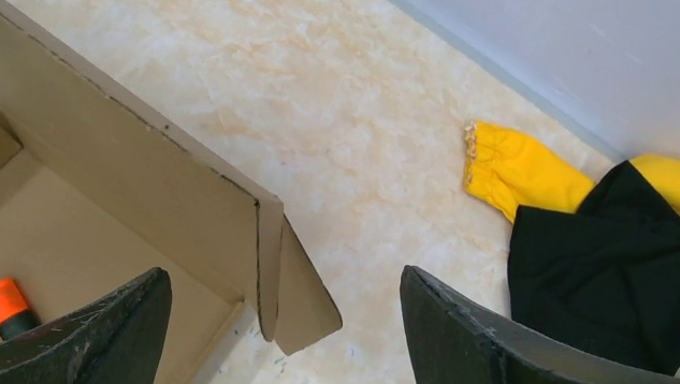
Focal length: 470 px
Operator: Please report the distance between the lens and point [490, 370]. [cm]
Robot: 8.4 centimeters
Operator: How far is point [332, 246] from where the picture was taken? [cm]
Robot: 43.8 centimeters
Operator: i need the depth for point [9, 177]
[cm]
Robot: 39.1 centimeters
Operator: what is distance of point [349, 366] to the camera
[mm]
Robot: 403 millimeters
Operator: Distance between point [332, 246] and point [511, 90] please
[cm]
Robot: 28.2 centimeters
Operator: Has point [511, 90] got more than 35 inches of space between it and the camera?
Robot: no
